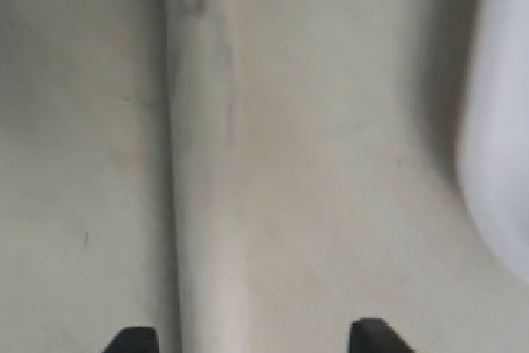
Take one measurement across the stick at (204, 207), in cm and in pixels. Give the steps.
True span ≈ 1.3 cm
Edges: (175, 208), (239, 206)
Span in the image = √((239 - 175)² + (208 - 206)²) = 64 px
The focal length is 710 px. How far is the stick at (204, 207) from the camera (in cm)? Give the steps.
Depth = focal length × true span / span in the image = 710 × 1.3 / 64 = 14.4 cm
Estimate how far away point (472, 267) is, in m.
0.154
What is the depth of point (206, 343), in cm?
15.6
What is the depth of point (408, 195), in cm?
15.2
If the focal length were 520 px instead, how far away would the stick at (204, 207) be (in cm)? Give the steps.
Depth = focal length × true span / span in the image = 520 × 1.3 / 64 = 10.6 cm
